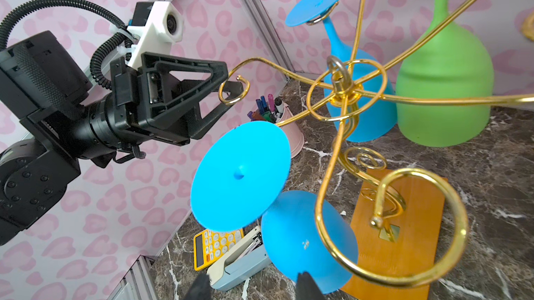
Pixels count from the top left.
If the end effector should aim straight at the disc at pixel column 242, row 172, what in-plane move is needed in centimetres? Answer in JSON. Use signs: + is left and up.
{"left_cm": 0.6, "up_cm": 0.8}

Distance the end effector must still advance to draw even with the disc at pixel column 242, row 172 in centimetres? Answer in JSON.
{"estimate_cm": 7.0}

